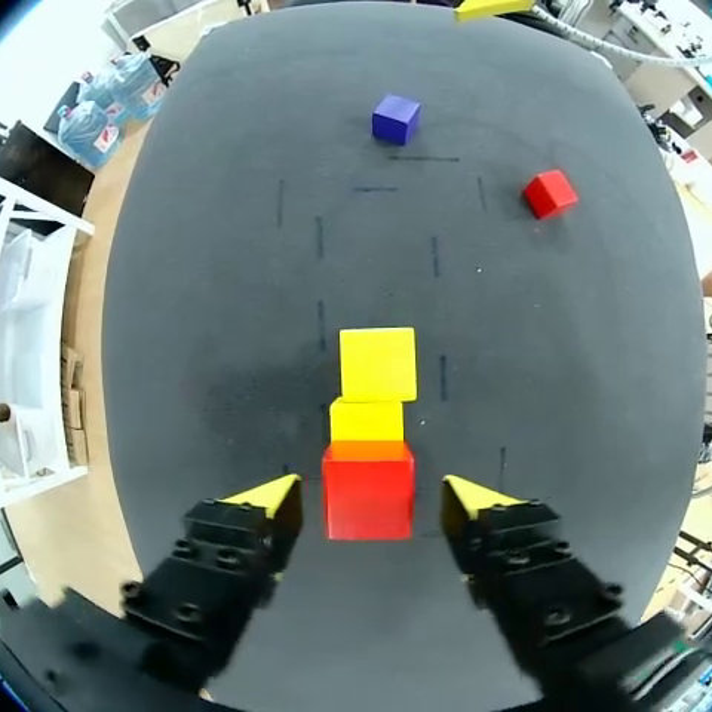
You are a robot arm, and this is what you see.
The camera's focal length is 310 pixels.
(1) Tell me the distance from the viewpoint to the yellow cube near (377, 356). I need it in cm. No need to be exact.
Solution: 13 cm
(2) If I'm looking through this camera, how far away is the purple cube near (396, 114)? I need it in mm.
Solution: 187 mm
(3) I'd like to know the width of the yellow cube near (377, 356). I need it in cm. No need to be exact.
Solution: 3 cm
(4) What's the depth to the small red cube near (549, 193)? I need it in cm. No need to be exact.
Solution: 19 cm
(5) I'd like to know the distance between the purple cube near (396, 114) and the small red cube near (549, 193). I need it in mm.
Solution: 134 mm
